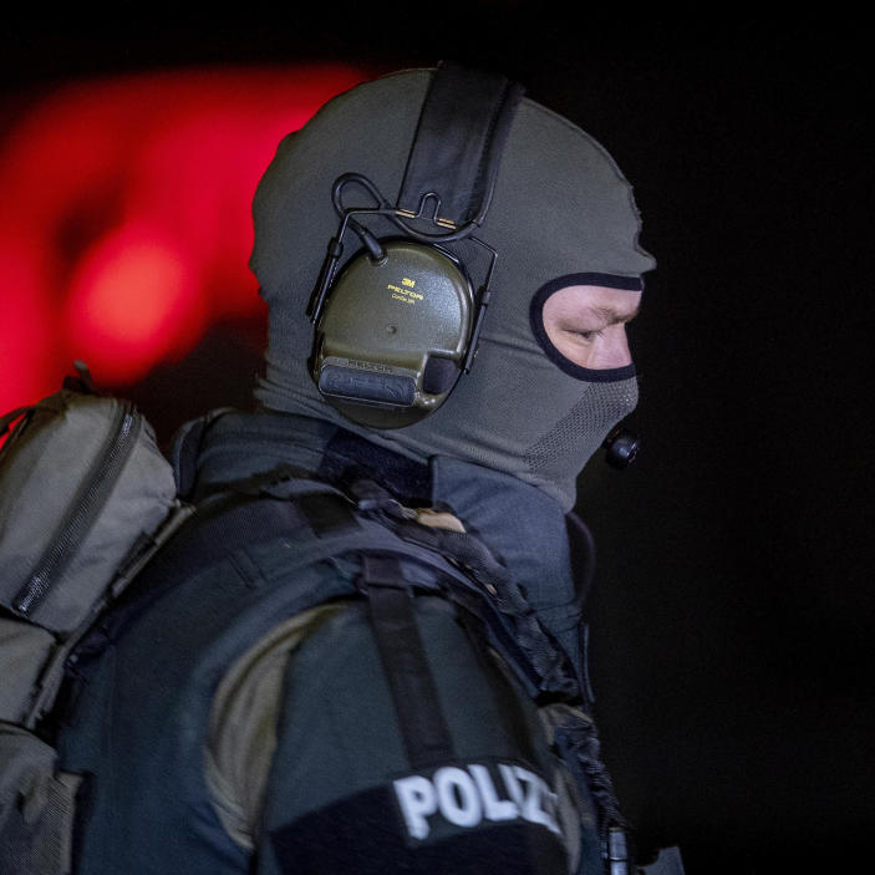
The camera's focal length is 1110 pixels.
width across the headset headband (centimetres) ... 5.0
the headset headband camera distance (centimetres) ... 63.1
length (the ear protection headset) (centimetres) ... 20.9
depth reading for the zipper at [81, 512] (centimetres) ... 55.3
